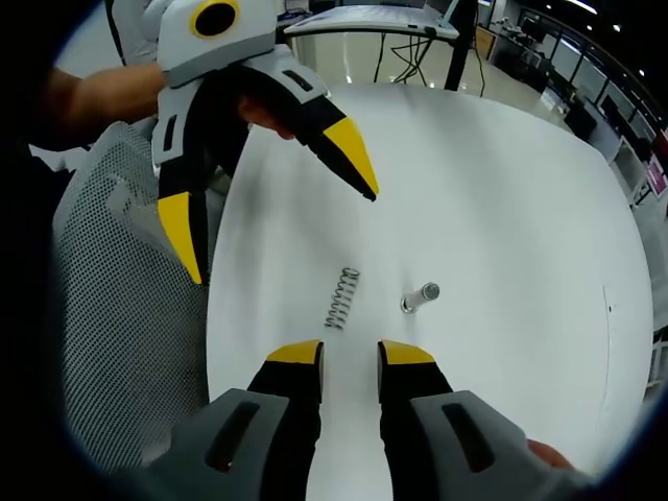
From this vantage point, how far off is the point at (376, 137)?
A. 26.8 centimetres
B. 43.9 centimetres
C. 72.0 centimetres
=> A
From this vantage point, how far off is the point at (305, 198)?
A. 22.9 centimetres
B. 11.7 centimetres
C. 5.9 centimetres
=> A
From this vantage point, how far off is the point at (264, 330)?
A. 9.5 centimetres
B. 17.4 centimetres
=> B
